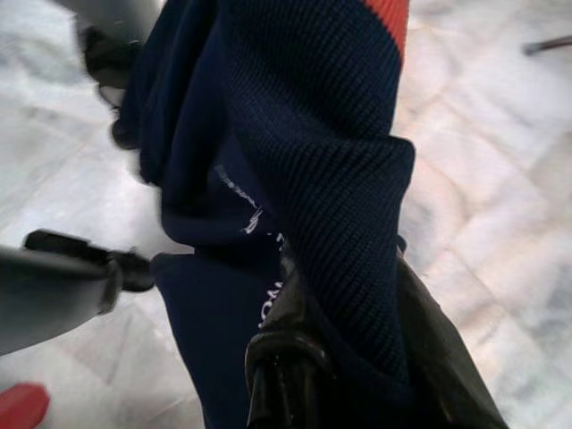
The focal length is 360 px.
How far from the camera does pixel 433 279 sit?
30.89 inches

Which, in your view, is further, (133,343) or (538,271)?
(538,271)

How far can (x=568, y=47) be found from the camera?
0.91m

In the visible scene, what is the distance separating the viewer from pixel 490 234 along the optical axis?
32.40 inches

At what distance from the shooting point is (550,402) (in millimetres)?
795

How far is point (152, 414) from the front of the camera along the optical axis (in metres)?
0.67

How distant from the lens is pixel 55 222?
684mm

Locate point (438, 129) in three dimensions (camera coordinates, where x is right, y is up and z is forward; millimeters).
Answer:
(352, 189, 836)

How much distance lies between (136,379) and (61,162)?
44.4 cm

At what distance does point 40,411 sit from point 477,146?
1.04 m

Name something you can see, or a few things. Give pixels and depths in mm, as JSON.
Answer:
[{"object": "navy garment", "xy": [295, 179], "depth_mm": 58}]

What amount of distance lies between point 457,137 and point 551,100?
0.28 m

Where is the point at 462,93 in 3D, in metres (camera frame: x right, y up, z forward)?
(0.419, 0.280, 0.856)

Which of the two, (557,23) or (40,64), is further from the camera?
(557,23)

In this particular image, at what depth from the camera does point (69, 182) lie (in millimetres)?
696

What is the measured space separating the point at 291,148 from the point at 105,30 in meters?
0.34

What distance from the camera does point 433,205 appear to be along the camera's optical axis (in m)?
0.81
